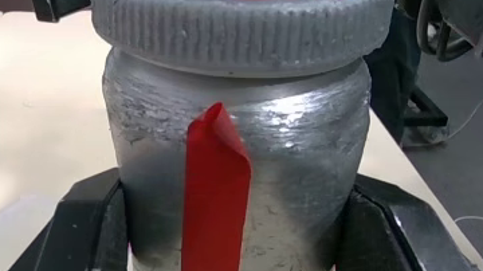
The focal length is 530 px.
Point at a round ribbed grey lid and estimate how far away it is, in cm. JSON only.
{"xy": [160, 10], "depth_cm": 6.7}
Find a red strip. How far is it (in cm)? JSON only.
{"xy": [216, 158], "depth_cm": 7.3}
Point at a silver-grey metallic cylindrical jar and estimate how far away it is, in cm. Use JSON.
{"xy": [208, 24], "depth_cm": 6.6}
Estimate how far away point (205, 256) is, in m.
0.08
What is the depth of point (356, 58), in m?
0.07
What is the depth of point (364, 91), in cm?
7.9
